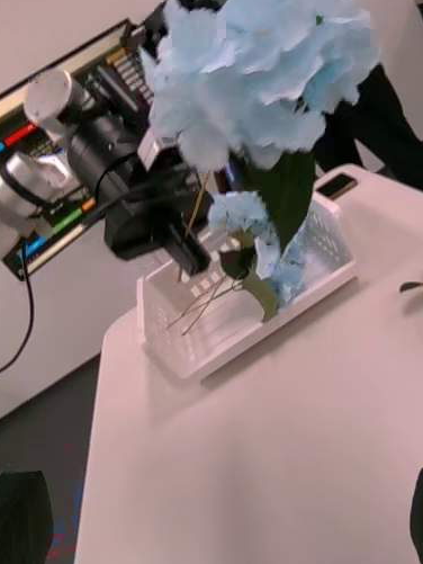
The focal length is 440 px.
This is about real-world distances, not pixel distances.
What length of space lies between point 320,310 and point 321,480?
27.5 centimetres

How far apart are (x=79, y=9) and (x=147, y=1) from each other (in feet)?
1.033

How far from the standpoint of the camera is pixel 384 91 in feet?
4.507

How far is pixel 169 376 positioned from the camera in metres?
0.686

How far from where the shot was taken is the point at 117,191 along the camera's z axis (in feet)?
1.377

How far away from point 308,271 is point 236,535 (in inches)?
16.95

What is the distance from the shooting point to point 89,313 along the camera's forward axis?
2.683 m

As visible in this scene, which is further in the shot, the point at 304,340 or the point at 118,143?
the point at 304,340

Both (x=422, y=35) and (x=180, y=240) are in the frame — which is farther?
(x=422, y=35)

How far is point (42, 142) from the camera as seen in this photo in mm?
1878

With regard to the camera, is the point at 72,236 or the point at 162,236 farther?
the point at 72,236

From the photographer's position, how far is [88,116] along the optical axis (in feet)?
1.526

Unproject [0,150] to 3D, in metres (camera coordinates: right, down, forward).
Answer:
(-0.886, -0.555, 1.845)

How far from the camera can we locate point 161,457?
643 mm

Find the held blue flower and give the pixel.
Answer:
(261, 62)

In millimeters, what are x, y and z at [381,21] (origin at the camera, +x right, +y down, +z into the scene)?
(857, -1309, 2139)

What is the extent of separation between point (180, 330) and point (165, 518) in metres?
0.362

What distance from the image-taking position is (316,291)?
0.659 m
